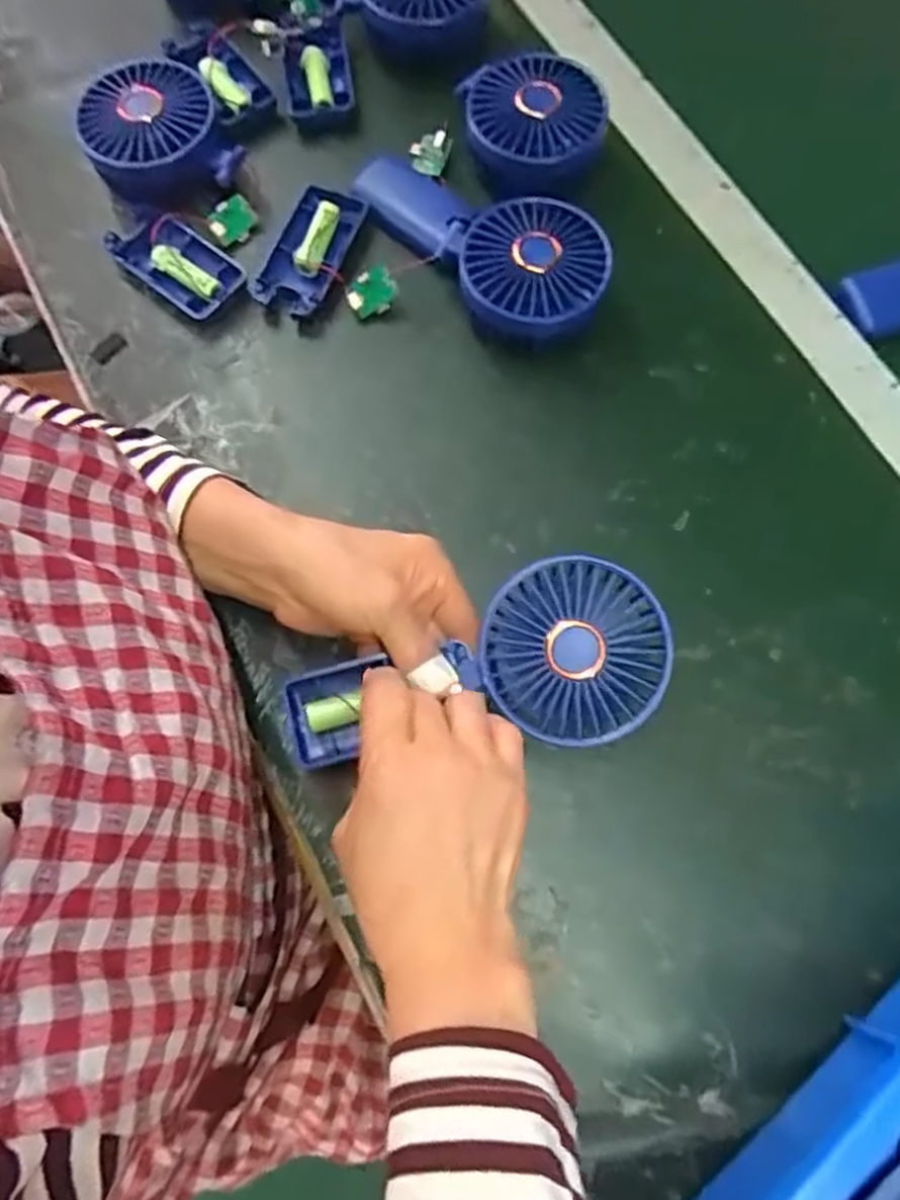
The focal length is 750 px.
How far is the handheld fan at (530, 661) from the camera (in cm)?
36.2
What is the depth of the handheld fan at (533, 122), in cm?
49.1
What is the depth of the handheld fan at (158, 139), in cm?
48.6
